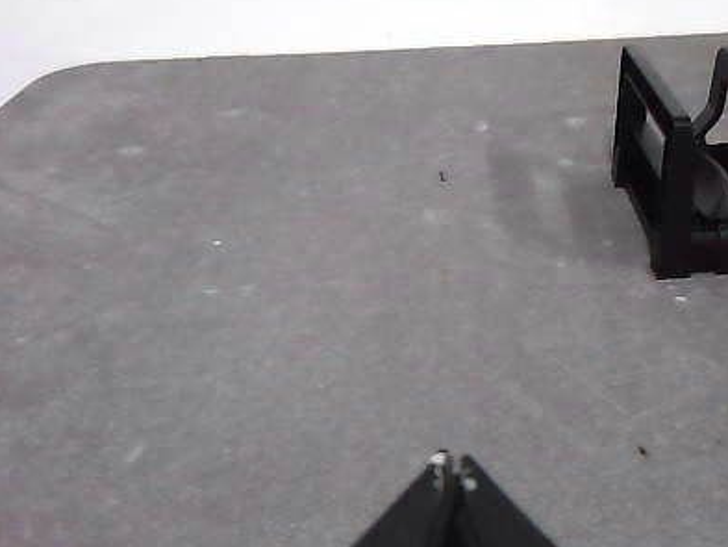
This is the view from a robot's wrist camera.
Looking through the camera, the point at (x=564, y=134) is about 0.560 m away.
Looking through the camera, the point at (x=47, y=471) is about 0.318 m away.
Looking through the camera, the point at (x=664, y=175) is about 0.375 m away.
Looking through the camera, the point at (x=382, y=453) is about 0.307 m away.
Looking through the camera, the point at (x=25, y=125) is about 0.657 m away.
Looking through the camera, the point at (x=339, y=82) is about 0.691 m away.
